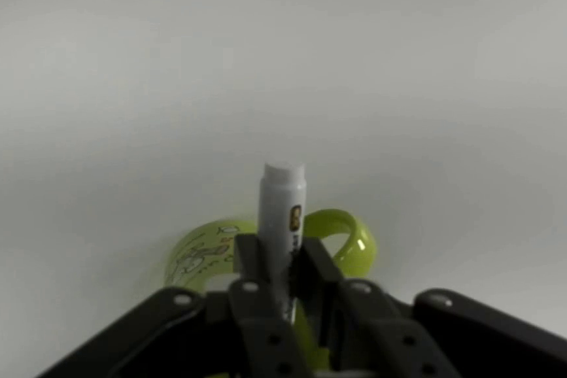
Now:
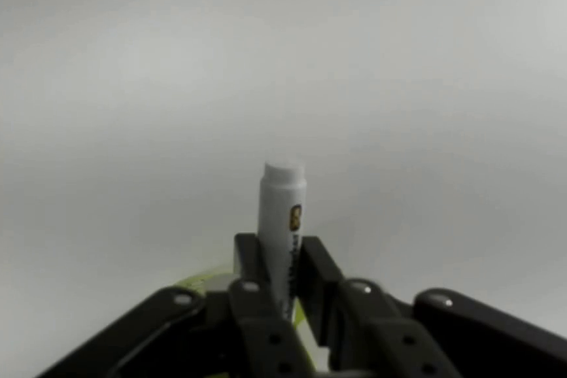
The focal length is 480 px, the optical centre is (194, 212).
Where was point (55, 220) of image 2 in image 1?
[81, 137]
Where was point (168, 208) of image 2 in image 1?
[207, 140]
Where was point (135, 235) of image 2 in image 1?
[167, 166]
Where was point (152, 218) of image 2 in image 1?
[188, 149]
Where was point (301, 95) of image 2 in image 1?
[382, 26]
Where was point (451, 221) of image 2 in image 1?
[521, 195]
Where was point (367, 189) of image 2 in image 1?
[435, 147]
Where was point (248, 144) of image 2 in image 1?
[309, 78]
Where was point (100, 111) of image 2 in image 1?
[144, 16]
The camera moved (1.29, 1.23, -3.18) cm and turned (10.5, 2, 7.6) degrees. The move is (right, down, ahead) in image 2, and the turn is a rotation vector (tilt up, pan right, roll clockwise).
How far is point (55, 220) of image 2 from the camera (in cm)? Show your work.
In image 1: (81, 137)
Lens distortion: small
With the camera's turn undone = (81, 137) rotated by (-10.5, -2, -7.6) degrees = (61, 242)
Shift in y = 242 − 220 = 22 px
Pixels from centre = 242 − 212 = 30 px
Depth = (focal length × move down − pixels from centre × move ahead) ÷ shift = (480 × 1.23 − 30 × (-3.18)) ÷ 22 = (590.4 − (-95.4)) ÷ 22 = 685.8 ÷ 22 = 31.2 cm
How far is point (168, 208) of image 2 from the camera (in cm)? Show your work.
In image 1: (207, 140)
Lens distortion: small
With the camera's turn undone = (207, 140) rotated by (-10.5, -2, -7.6) degrees = (186, 228)
Shift in y = 228 − 208 = 20 px
Pixels from centre = 228 − 212 = 16 px
Depth = (focal length × move down − pixels from centre × move ahead) ÷ shift = (480 × 1.23 − 16 × (-3.18)) ÷ 20 = (590.4 − (-50.88)) ÷ 20 = 641.28 ÷ 20 = 32.1 cm
